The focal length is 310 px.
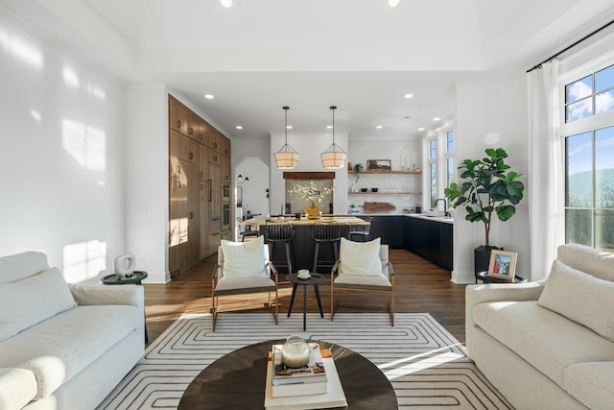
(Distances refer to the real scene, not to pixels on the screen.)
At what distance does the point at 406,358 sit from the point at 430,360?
19 cm

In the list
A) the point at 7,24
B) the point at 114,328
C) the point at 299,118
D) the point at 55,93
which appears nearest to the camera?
the point at 114,328

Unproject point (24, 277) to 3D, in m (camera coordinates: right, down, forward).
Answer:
(-1.98, 0.51, 2.20)

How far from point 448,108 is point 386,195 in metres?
3.16

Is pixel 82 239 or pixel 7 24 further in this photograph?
pixel 82 239

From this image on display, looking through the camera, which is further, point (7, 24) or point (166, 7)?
point (166, 7)

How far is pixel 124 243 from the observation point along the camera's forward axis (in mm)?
4840

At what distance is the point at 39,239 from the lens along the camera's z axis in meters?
3.30

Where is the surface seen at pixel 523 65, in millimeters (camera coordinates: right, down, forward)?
(2885, -1855, 4188)

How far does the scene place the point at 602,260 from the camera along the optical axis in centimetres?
212

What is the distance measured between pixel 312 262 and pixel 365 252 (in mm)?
2083

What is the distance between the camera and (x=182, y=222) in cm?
550

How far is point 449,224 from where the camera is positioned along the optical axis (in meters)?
5.54

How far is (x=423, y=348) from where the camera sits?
2.73m

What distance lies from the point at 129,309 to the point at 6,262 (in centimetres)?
86

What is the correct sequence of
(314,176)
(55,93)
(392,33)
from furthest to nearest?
1. (314,176)
2. (392,33)
3. (55,93)

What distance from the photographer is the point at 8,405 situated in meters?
1.34

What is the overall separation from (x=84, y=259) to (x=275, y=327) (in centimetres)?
270

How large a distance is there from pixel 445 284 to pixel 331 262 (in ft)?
6.07

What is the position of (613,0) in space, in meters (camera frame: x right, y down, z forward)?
(2.73, -1.82, 2.79)

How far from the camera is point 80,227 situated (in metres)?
3.88

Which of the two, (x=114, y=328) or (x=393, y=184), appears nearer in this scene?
(x=114, y=328)

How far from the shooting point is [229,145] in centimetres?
884
